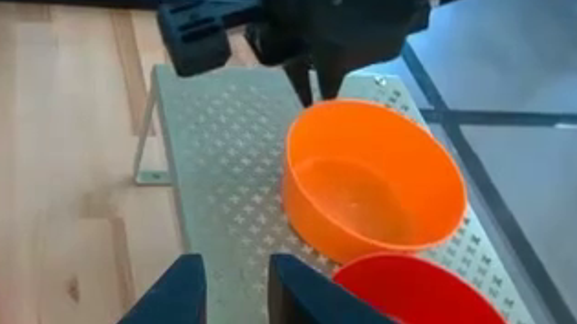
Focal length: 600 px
> What's nearer the camera in this picture, the surface at (466, 57) or the surface at (54, 213)? Tell me briefly.
The surface at (54, 213) is nearer.
> need distance the surface at (297, 52) to the surface at (517, 259)
Round it. Tell me briefly.
Straight line: 1.8 meters.
> Could you check which is nearer to the camera, the surface at (565, 74) or the surface at (284, 130)? Tell me briefly.
The surface at (284, 130) is the nearer one.
> Depth reading at the surface at (442, 10)? Round it. Tell me briefly.
It's roughly 2.9 meters from the lens.
> What's farther from the viewpoint: the surface at (297, 52) or the surface at (517, 259)? Tell me briefly.
The surface at (517, 259) is further away.
